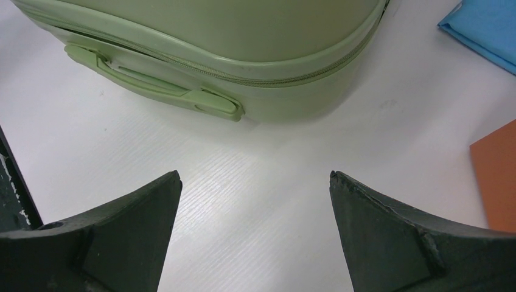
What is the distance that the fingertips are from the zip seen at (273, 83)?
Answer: Distance from the fingertips to the zip seen at (273, 83): 7 centimetres.
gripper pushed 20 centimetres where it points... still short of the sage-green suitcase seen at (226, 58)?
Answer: no
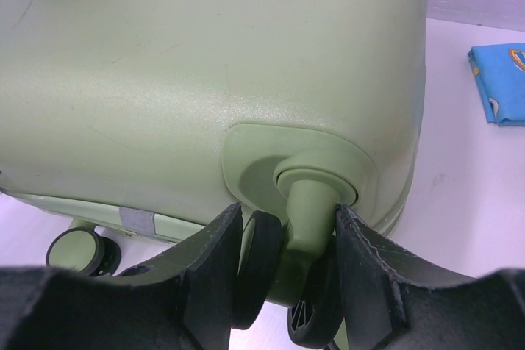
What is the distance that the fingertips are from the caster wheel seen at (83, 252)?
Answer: Distance from the fingertips to the caster wheel seen at (83, 252): 28 centimetres.
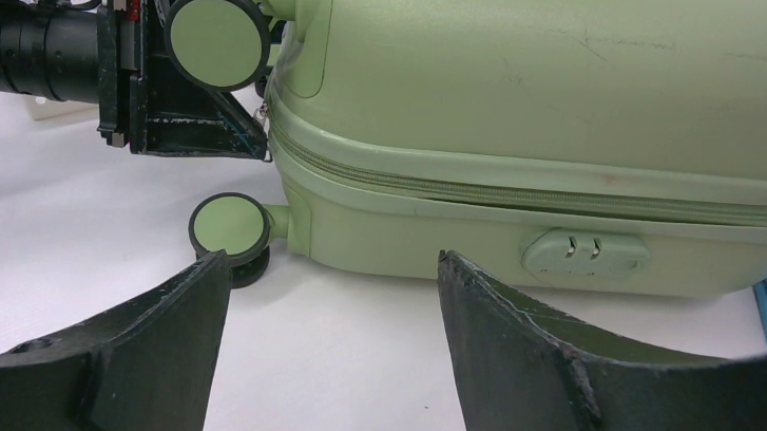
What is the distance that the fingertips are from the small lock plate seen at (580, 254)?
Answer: Distance from the fingertips to the small lock plate seen at (580, 254): 21 centimetres.
